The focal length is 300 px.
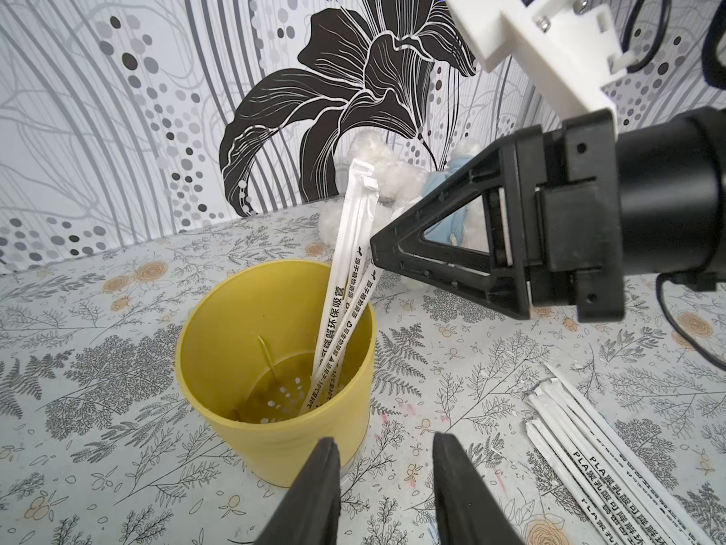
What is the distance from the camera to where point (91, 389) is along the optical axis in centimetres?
33.1

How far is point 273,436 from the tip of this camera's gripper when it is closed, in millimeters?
84

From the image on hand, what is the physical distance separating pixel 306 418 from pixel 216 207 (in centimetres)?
47.3

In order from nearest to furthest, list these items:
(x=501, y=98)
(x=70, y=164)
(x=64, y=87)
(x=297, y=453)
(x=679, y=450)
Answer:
(x=297, y=453) < (x=679, y=450) < (x=64, y=87) < (x=70, y=164) < (x=501, y=98)

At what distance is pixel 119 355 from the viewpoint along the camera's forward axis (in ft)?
1.170

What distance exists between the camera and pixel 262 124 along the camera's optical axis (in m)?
0.495

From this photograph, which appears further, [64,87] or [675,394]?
[64,87]

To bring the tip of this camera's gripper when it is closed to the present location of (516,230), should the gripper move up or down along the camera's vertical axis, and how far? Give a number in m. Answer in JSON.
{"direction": "up", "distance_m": 0.066}

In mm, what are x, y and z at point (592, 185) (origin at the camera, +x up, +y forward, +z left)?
(27, 97, -76)

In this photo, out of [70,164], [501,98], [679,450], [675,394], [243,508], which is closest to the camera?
[243,508]

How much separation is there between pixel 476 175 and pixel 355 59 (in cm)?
47.5

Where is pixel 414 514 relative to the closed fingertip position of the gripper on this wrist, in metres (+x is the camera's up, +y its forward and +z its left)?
(-0.138, 0.157, -0.037)

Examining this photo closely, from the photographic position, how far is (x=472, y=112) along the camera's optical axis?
25.79 inches

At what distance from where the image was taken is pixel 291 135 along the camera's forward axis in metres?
0.523

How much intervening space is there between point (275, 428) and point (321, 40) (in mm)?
502

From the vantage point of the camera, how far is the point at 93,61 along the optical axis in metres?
0.383

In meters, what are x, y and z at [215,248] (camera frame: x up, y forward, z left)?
(0.034, 0.479, 0.220)

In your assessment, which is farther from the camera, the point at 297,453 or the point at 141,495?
the point at 141,495

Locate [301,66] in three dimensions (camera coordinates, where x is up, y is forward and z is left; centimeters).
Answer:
(29.0, 47.2, 9.1)

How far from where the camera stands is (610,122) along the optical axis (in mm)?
91

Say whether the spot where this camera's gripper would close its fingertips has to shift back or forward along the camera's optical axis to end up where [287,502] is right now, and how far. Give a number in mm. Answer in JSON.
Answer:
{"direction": "back", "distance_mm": 27}

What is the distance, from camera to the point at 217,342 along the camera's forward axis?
0.215 m

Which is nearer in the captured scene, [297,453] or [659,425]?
[297,453]

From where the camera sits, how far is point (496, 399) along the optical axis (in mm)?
316

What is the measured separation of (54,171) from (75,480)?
35.8 cm

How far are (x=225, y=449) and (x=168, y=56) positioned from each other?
43.9cm

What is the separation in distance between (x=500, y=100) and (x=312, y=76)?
432 millimetres
